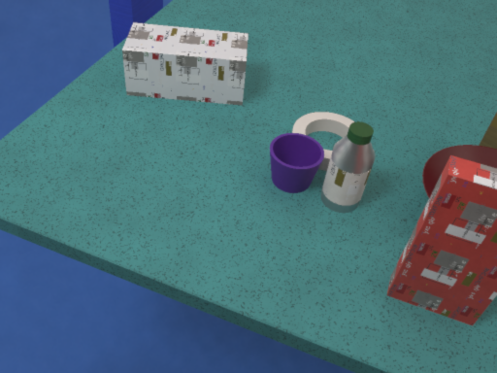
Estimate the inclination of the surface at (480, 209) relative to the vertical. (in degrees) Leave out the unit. 0
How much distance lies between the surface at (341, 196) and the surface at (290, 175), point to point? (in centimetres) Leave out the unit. 7
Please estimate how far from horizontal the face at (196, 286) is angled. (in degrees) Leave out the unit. 0
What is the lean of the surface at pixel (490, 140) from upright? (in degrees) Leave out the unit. 0
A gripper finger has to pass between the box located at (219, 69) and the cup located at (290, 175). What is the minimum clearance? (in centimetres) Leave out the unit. 15
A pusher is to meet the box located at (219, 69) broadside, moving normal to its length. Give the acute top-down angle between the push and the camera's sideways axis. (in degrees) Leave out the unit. 87
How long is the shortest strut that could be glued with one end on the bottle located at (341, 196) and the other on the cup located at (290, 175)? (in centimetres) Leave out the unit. 1
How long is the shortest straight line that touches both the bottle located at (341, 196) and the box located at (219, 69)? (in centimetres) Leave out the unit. 22
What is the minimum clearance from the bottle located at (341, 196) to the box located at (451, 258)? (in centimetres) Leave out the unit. 11
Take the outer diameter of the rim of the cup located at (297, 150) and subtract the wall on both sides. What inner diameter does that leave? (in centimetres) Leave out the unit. 7
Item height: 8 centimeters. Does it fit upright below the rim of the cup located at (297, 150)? no
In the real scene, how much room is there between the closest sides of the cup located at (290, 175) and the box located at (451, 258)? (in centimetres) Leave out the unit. 16
